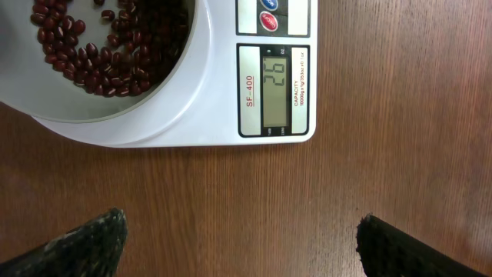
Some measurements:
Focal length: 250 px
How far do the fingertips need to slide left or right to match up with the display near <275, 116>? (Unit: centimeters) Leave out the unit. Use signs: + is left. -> -2.3
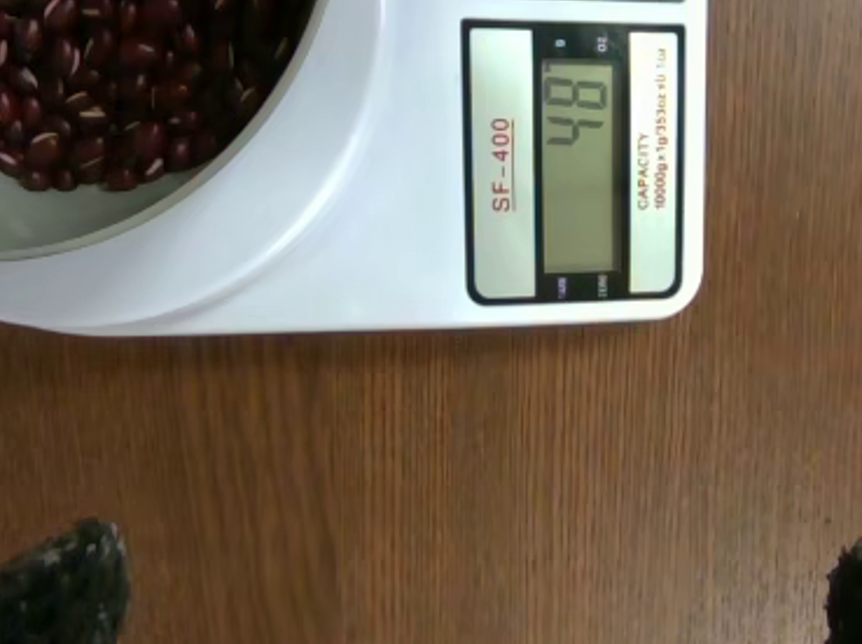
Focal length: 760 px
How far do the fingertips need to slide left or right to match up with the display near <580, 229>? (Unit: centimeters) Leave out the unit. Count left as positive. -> -2.3
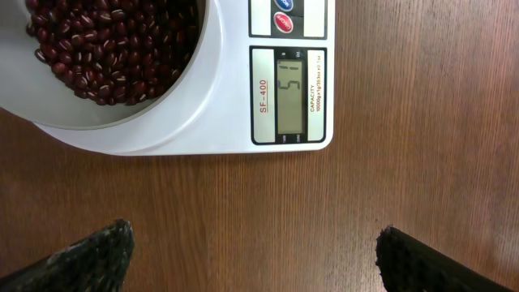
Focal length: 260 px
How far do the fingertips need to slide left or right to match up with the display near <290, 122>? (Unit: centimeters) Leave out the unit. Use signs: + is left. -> -2.3
